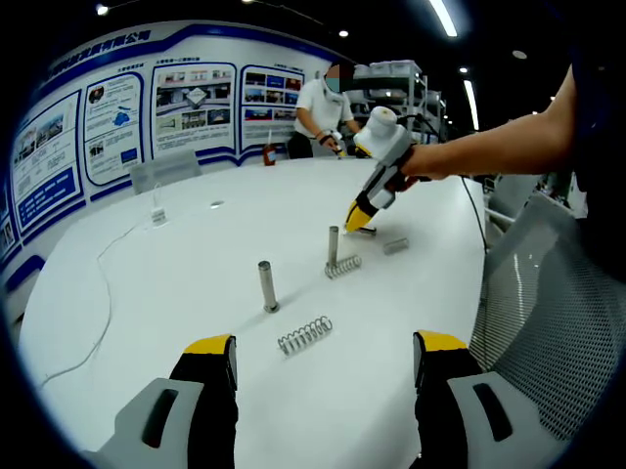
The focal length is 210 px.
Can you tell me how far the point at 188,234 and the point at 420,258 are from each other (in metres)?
0.42

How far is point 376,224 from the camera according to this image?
409mm

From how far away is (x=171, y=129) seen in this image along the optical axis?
1417 millimetres

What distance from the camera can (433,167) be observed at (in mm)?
252

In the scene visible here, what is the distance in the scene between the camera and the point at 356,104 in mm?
2115

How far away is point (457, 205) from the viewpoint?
575mm

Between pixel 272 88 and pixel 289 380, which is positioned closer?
pixel 289 380

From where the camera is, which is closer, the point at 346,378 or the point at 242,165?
the point at 346,378

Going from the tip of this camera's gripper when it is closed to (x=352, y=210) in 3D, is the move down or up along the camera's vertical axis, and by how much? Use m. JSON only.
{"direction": "up", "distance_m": 0.109}

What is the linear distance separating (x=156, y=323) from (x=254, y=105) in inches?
98.78

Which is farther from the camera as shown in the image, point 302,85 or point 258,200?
point 302,85

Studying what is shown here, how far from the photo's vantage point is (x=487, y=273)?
0.28 metres

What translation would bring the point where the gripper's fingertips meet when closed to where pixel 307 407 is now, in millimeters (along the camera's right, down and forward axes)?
(-13, 69, 3)

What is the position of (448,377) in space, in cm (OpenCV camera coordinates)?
(5.2, 5.5, 5.7)

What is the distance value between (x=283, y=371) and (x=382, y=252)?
0.23m

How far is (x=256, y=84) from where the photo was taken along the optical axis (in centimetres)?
182.4

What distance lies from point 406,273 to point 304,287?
14.2 cm

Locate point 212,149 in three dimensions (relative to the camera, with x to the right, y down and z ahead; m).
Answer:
(-1.150, -0.969, 1.865)

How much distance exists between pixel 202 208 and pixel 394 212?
1.590 ft

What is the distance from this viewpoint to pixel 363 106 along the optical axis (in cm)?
204.4

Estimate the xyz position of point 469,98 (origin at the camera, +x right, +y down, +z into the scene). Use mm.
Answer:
(3297, -3138, 2850)

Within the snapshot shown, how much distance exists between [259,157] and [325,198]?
7.051ft

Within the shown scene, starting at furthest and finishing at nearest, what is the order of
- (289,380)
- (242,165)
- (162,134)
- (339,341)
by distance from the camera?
1. (242,165)
2. (162,134)
3. (339,341)
4. (289,380)

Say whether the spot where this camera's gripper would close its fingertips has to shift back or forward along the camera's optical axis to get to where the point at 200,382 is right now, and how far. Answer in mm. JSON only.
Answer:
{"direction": "back", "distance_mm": 57}

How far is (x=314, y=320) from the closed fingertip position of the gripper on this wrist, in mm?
88

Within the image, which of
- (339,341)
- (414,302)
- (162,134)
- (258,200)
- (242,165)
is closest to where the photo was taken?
(339,341)

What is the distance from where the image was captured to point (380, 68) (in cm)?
186.7
